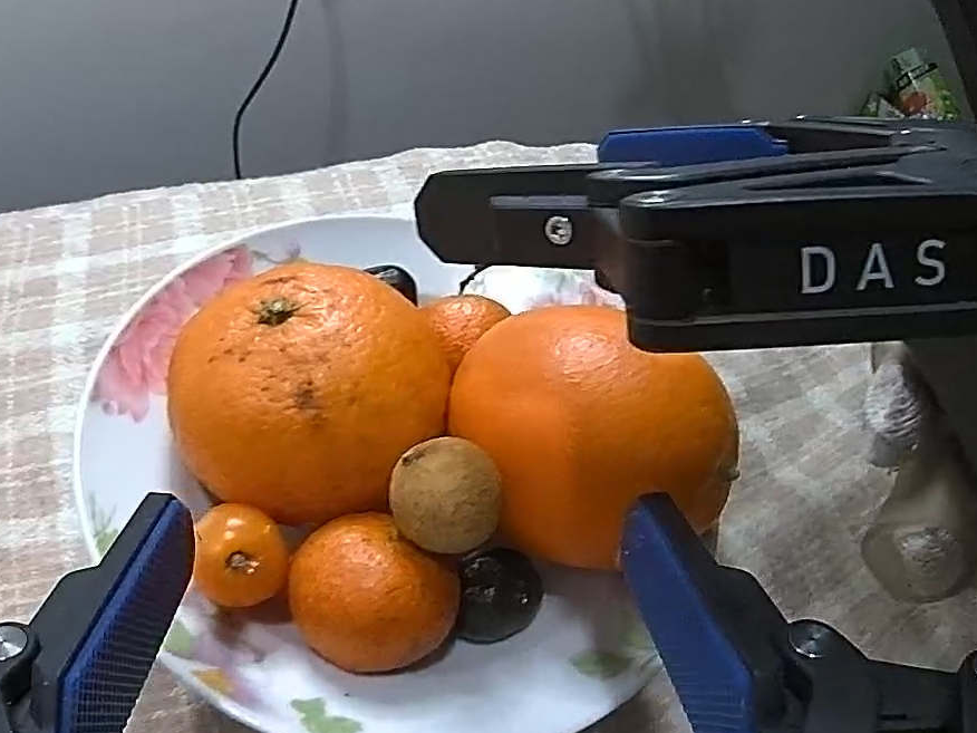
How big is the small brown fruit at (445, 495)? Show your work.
Real span ≈ 2.5 cm
Edges: (445, 436), (445, 553)
Span in pixels = 553 - 436 = 117 px
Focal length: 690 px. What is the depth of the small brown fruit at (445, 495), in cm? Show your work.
Distance = focal length × real span / span in pixels = 690 × 2.5 / 117 = 14.7 cm
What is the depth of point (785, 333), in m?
0.076
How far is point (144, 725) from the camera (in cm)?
14.0
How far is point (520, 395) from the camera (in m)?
0.155
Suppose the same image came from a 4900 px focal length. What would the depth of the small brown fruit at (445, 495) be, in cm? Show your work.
Distance = focal length × real span / span in pixels = 4900 × 2.5 / 117 = 104.7 cm
